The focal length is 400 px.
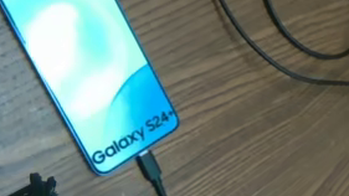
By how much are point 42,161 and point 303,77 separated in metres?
0.25

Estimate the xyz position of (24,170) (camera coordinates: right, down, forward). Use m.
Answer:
(-0.095, 0.046, 0.291)

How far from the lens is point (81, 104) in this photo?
30.3 centimetres

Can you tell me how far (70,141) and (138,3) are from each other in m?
0.12

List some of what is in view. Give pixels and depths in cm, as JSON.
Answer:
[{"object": "black connector", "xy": [149, 167], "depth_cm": 32.1}]

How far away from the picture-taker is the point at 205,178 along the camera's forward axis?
347mm

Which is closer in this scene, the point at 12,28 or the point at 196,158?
the point at 12,28

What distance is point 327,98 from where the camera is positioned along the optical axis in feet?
1.39

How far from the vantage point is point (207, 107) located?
14.00 inches

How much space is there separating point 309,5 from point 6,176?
0.33 meters

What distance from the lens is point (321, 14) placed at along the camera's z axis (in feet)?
1.43

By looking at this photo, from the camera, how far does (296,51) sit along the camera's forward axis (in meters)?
0.41

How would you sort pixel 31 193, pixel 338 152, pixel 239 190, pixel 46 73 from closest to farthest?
pixel 31 193 < pixel 46 73 < pixel 239 190 < pixel 338 152

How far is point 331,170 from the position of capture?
0.41 m

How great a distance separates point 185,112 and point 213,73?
4.5 cm

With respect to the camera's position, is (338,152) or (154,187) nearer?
(154,187)

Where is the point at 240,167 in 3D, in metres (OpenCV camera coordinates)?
(0.060, 0.062, 0.364)

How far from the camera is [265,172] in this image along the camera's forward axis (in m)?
0.38
